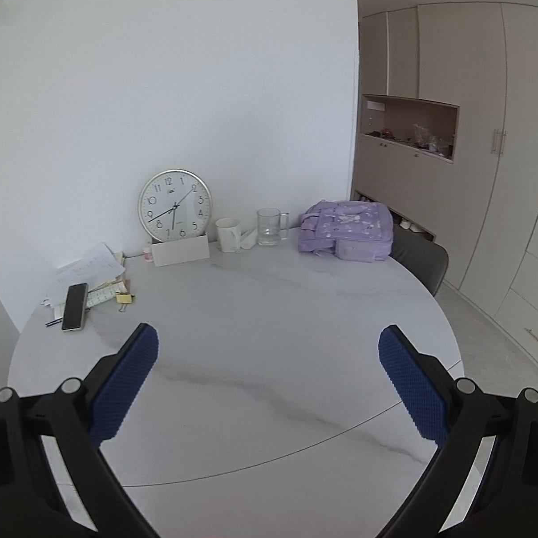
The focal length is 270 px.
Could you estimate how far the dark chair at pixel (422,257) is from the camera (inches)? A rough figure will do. 32
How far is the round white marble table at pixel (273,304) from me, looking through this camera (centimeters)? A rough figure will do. 73
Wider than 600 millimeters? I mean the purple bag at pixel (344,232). no
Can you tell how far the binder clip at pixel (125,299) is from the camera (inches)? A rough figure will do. 27
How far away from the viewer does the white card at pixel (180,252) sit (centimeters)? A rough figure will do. 87
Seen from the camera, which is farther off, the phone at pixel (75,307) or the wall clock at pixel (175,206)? wall clock
